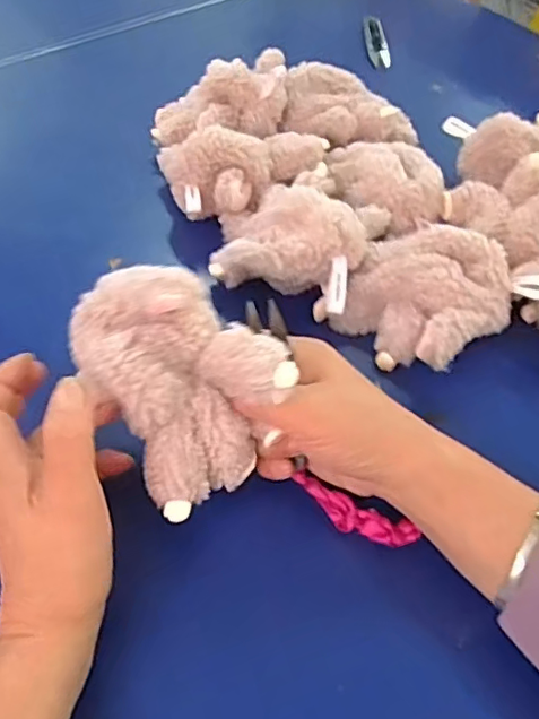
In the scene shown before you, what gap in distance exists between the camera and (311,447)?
34.1 cm

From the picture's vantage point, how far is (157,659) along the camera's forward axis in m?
0.35

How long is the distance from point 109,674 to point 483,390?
0.31m

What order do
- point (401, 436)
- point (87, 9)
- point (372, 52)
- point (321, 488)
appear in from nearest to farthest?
point (401, 436)
point (321, 488)
point (372, 52)
point (87, 9)

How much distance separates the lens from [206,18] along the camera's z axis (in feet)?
2.81

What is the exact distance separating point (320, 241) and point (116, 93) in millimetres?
551

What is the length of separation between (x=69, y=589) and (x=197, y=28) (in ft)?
2.59

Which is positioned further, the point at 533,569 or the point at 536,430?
the point at 536,430

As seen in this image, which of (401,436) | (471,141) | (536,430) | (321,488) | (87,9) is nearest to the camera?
(401,436)

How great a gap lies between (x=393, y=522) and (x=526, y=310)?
0.21 m

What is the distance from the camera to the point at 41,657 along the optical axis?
274 millimetres

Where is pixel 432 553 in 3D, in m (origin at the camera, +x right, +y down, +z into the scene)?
(0.092, 0.110, 0.367)

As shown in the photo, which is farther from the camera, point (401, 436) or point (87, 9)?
point (87, 9)

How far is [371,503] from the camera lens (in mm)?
378

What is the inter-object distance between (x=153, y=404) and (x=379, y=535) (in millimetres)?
155

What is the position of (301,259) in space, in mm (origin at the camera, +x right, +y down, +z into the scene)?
(22, -69, 443)

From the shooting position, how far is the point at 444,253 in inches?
17.69

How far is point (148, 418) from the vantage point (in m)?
0.32

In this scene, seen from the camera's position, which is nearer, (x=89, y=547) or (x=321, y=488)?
(x=89, y=547)

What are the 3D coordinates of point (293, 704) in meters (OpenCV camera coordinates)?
(0.013, 0.191, 0.355)

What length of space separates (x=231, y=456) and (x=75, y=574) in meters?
0.10

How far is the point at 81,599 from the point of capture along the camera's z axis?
11.53 inches

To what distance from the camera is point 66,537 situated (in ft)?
0.94
